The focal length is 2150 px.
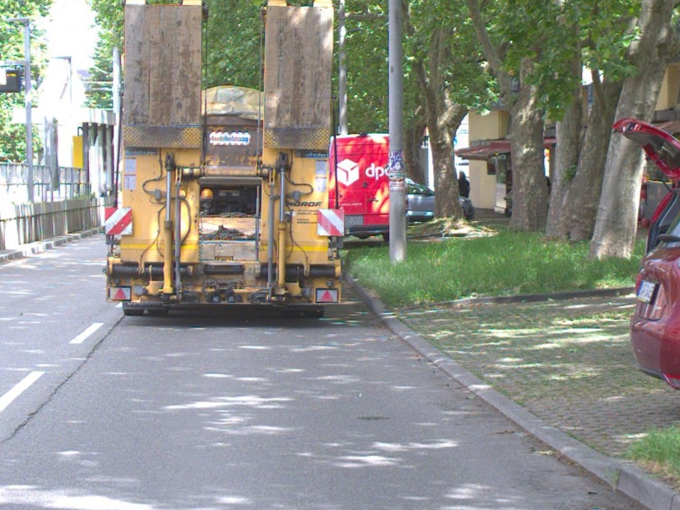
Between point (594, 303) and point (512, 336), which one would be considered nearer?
point (512, 336)

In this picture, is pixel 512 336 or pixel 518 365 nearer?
pixel 518 365

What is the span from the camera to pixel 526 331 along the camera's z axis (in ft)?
70.6

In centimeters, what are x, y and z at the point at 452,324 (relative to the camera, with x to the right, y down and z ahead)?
(121, 74, 2326)

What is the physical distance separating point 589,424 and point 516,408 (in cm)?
104

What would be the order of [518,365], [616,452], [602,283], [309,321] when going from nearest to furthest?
[616,452] < [518,365] < [309,321] < [602,283]

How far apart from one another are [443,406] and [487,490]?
13.4 ft

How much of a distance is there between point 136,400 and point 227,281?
741 centimetres

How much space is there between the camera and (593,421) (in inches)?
549

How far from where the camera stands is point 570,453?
12.6 m

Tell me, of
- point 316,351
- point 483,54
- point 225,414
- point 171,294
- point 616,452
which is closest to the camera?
point 616,452

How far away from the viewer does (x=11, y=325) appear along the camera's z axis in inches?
891

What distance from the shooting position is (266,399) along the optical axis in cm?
1553

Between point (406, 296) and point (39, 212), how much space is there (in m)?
20.5

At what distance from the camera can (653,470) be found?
1094 centimetres

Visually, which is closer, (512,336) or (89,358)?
(89,358)

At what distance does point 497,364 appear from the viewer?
18293 mm

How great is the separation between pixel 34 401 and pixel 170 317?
30.3 ft

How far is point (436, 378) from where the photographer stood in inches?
675

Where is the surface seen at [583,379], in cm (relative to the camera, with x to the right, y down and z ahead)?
(186, 94, 1655)

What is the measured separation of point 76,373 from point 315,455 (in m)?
5.44

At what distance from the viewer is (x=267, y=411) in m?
14.8

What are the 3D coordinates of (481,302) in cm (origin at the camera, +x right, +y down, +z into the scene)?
(169, 56, 2588)
